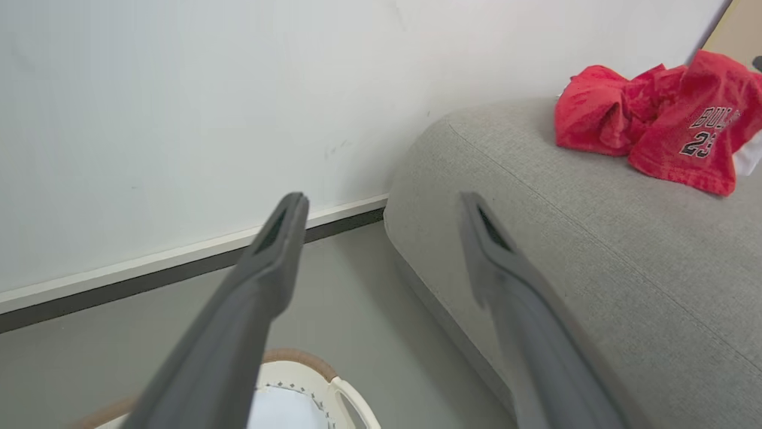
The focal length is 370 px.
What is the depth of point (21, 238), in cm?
42.3
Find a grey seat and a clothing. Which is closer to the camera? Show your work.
Grey seat: pixel (701, 279), depth ≈ 33.0 cm
Clothing: pixel (691, 119), depth ≈ 38.0 cm
Depths: 33.0 < 38.0
Closer to the camera: grey seat
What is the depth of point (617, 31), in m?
0.920
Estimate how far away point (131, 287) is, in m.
0.549
